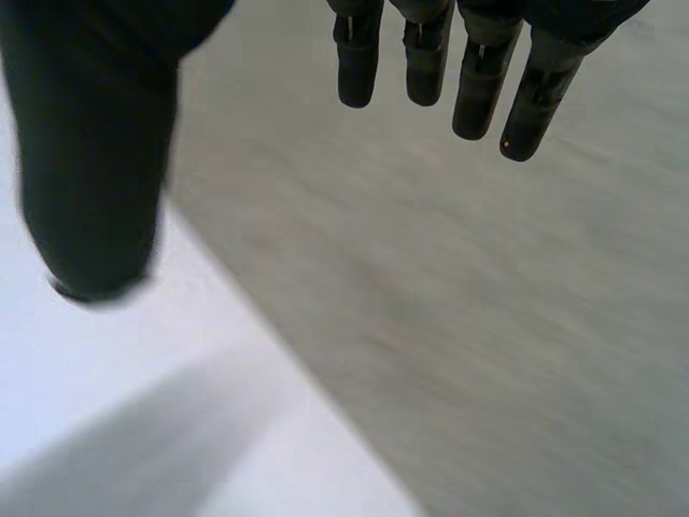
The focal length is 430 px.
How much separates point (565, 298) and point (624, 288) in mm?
65

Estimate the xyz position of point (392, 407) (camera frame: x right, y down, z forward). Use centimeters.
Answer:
(6.9, 20.5, 56.8)

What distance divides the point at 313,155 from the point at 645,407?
50.6 centimetres

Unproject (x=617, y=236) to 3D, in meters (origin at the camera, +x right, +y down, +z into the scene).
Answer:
(0.318, -0.021, 0.484)

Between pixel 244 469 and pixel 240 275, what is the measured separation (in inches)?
10.54

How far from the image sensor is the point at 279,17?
21.19 inches

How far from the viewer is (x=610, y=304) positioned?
49.4 cm

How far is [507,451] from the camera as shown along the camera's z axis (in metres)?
0.54

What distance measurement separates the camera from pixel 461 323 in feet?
1.75

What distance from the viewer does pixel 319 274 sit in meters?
0.57

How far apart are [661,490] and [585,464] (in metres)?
0.09

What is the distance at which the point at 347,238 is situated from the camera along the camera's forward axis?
553mm

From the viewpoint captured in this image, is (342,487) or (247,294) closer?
(342,487)

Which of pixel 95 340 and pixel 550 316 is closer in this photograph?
pixel 95 340

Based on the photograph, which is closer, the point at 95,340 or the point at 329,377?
the point at 95,340

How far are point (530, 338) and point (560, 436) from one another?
0.13 metres

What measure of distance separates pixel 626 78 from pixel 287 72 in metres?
0.39

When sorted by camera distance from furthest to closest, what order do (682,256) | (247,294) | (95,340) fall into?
(247,294), (682,256), (95,340)

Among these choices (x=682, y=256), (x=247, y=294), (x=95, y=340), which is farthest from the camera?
(x=247, y=294)

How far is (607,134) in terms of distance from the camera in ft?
1.55

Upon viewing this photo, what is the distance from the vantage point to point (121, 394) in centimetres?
34.8

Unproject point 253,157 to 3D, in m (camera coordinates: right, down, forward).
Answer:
(-0.117, -0.130, 0.568)

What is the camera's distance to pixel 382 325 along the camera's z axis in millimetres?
557
